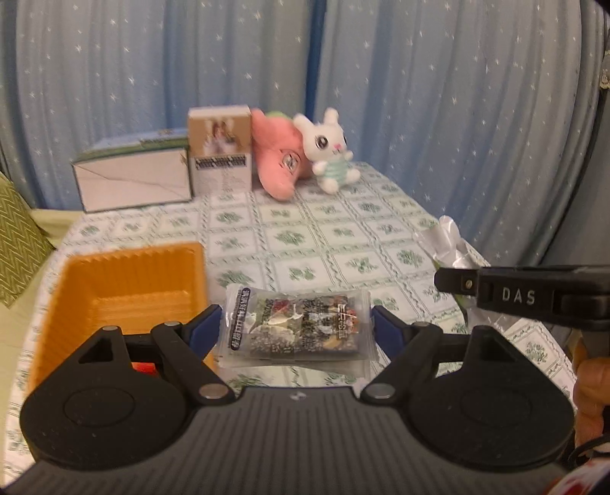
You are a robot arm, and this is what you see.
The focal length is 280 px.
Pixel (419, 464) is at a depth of 3.6 cm.
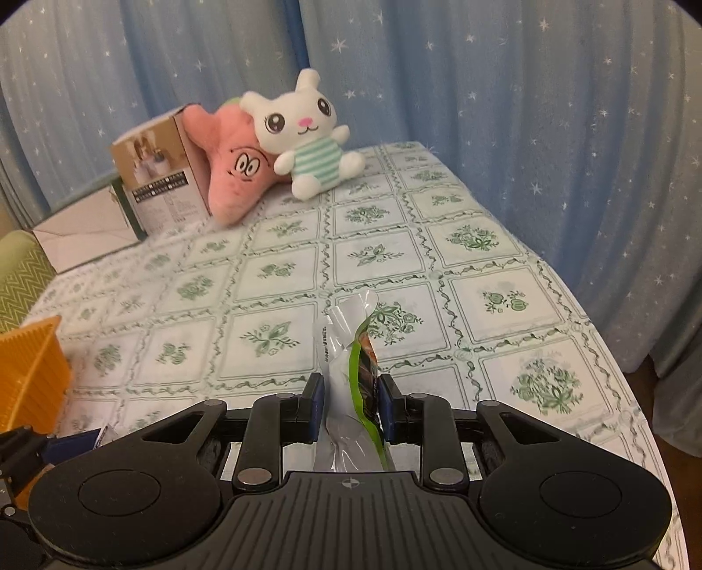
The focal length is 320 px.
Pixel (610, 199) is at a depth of 61.8 cm.
